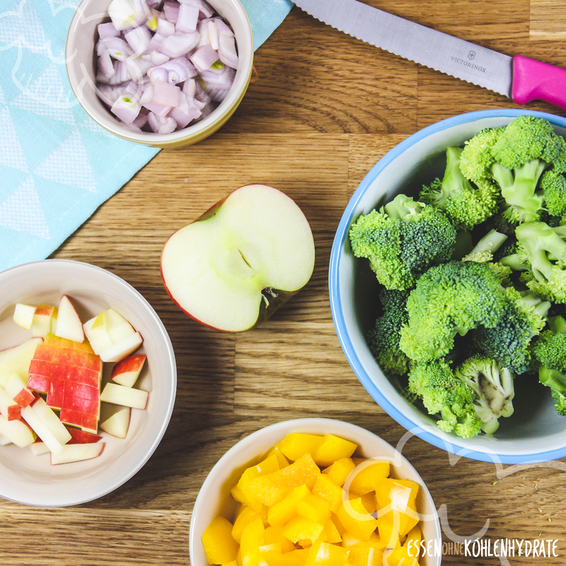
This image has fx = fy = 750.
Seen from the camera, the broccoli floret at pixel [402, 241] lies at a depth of 337 mm.
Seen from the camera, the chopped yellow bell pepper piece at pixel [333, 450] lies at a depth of 363 mm.
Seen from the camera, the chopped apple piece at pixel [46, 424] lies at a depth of 379 mm.
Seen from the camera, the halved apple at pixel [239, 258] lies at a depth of 372 mm.
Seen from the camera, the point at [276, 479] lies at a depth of 358 mm.
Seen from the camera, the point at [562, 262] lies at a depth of 326 mm.
